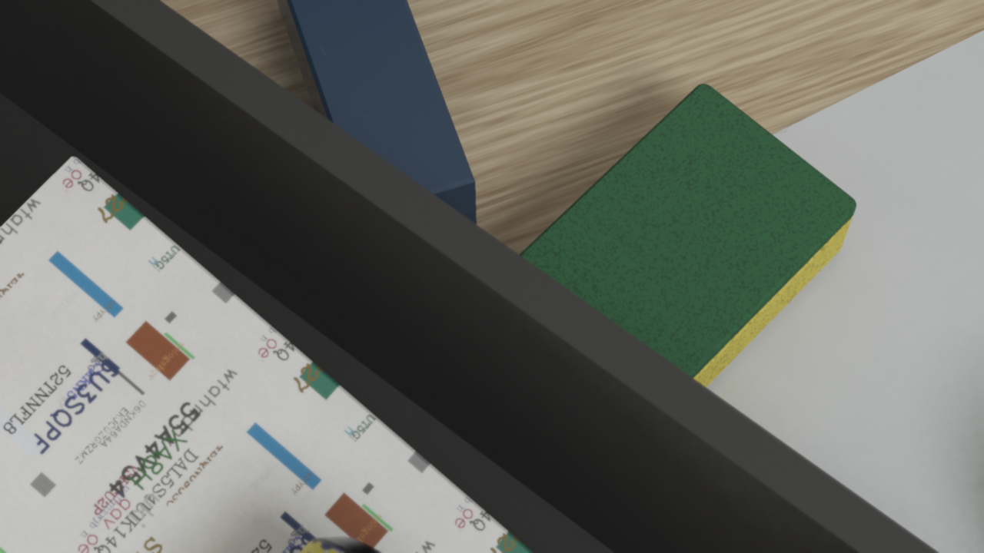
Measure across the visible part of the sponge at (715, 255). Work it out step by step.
Actual span ≈ 6.4 cm
Edge pixels: (618, 160), (777, 315)
Apparent span = √((777 - 618)² + (315 - 160)²) = 222 px
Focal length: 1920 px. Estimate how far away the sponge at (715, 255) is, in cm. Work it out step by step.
Distance from the camera = focal length · actual span / apparent span = 1920 · 6.4 / 222 = 55.4 cm
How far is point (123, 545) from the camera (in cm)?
44.0
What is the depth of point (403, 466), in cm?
45.8
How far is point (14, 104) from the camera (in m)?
0.591
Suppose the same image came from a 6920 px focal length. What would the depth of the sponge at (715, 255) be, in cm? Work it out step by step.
Distance from the camera = focal length · actual span / apparent span = 6920 · 6.4 / 222 = 199.5 cm
